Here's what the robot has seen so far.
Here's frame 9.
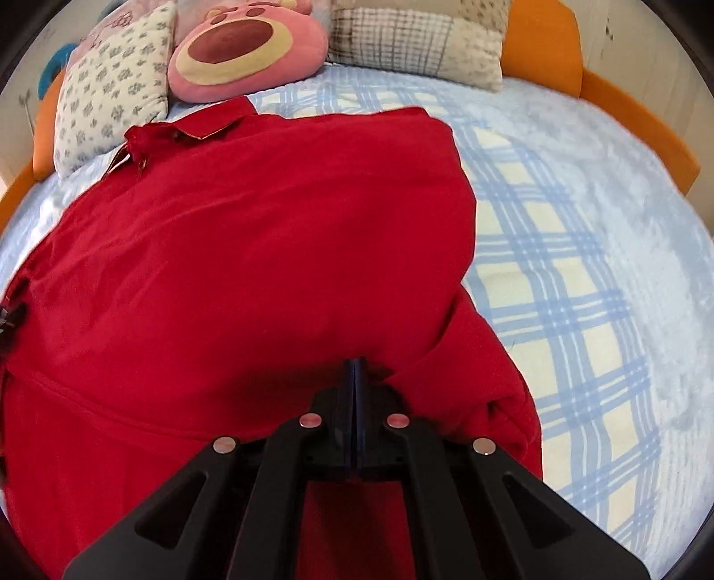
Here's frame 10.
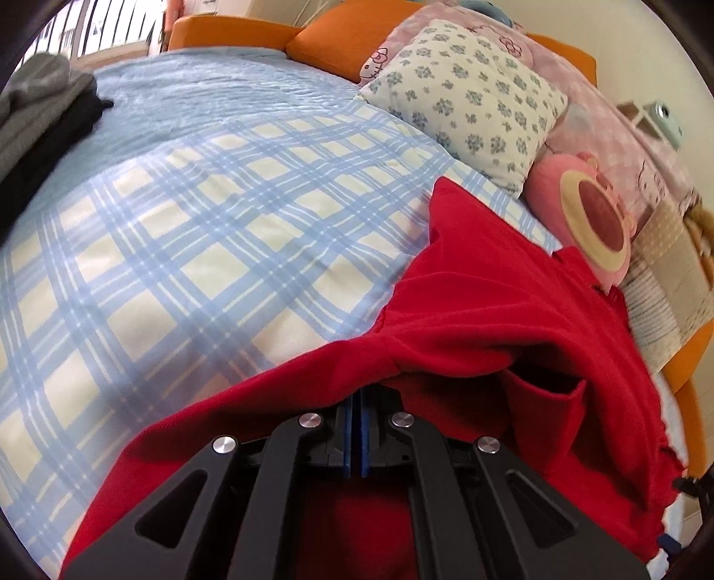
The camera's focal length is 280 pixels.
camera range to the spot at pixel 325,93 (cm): 42.6
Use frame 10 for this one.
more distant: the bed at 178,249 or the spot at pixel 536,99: spot at pixel 536,99
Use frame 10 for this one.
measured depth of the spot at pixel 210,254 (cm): 13.4
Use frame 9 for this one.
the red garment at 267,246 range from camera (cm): 12.6
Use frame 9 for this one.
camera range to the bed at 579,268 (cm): 13.6
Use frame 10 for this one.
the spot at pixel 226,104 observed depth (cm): 25.8
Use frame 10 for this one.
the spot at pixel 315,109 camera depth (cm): 33.3
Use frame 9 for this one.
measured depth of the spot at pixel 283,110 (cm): 28.8
